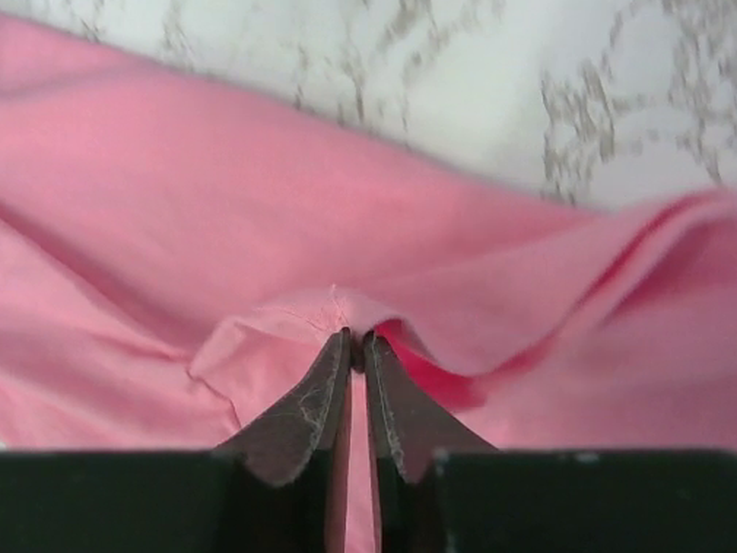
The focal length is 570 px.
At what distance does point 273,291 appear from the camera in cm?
22.6

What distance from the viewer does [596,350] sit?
0.557ft

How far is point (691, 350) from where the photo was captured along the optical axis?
0.160 metres

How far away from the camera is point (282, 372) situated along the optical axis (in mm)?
210

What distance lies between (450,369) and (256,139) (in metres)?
0.122

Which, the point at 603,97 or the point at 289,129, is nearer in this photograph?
the point at 603,97

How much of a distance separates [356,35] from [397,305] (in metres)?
0.108

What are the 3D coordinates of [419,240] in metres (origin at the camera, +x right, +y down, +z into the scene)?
(0.018, -0.013, 0.200)

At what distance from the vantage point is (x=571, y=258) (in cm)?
17.4

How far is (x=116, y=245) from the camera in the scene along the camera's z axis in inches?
10.18

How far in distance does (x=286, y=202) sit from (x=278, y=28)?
76 mm

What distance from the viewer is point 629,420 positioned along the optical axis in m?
0.169

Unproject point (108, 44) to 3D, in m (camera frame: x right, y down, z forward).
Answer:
(-0.128, -0.115, 0.278)

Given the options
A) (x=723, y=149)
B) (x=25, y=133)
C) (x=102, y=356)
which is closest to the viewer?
(x=723, y=149)

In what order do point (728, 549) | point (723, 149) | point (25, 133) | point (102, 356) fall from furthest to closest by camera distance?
point (25, 133)
point (102, 356)
point (723, 149)
point (728, 549)

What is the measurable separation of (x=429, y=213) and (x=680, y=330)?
0.279 feet

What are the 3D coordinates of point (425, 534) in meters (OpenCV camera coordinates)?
(0.004, 0.017, 0.037)

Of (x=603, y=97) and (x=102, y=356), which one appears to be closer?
(x=603, y=97)

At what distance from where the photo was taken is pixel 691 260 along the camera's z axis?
0.537 ft

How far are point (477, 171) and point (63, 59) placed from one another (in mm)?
224

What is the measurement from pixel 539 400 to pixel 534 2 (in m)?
0.134

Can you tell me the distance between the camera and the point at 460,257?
195 millimetres

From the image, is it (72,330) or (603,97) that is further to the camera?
(72,330)
